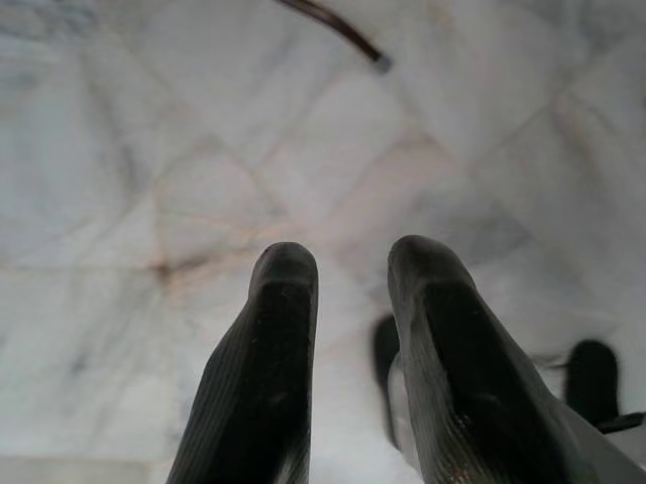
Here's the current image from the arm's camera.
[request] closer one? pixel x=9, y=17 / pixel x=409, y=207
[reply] pixel x=409, y=207
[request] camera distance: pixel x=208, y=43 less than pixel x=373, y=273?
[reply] no
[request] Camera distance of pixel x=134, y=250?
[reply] 69.1 cm
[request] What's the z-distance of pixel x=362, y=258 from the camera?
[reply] 65.4 cm
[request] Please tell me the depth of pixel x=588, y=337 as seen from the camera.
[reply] 61.6 cm
